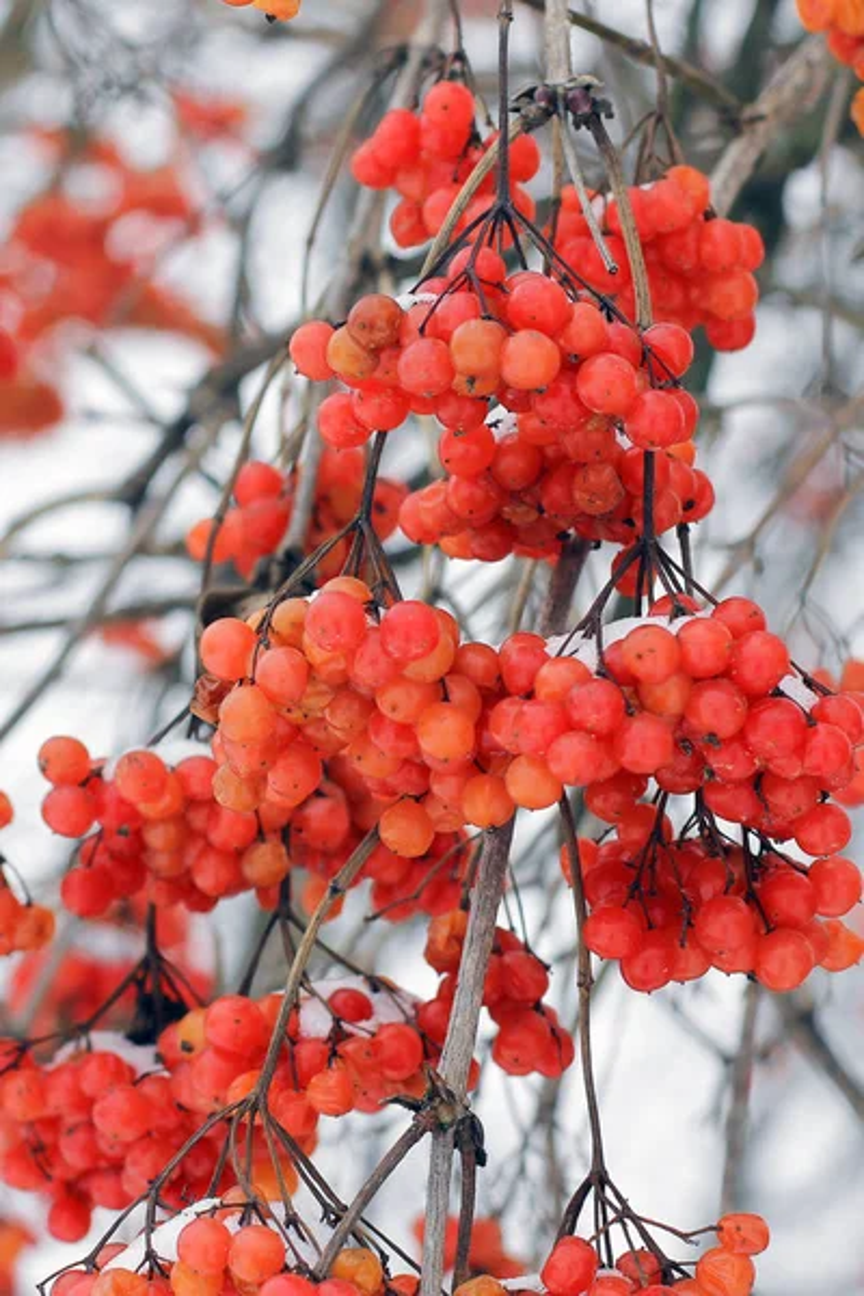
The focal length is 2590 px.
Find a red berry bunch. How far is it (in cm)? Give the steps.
Position in the image: (532, 383)
Endpoints: (299, 331), (709, 482)
Apparent size = √((709 − 299)² + (482 − 331)²) = 437 px
Physical size ≈ 7.9 cm
Distance = focal length × physical size ÷ apparent size = 2590 × 7.9 ÷ 437 = 46.8 cm
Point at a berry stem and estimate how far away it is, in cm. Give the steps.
Position in the image: (582, 992)
Endpoints: (564, 798), (569, 1230)
Apparent size = √((569 − 564)² + (1230 − 798)²) = 432 px
Physical size ≈ 8.1 cm
Distance = focal length × physical size ÷ apparent size = 2590 × 8.1 ÷ 432 = 48.6 cm
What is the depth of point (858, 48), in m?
0.592
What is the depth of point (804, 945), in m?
0.477
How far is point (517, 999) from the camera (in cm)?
53.8
